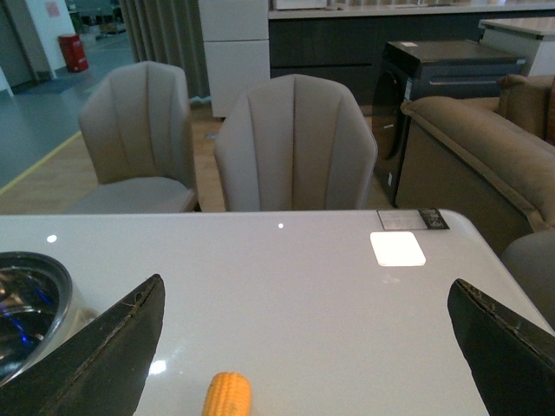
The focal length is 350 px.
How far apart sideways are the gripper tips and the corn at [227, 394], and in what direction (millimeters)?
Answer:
62 millimeters left
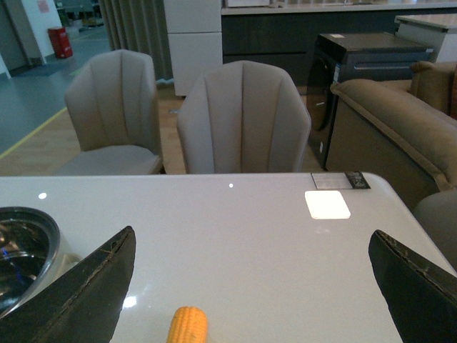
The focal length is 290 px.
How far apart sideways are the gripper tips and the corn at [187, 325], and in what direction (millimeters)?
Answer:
62 millimeters left
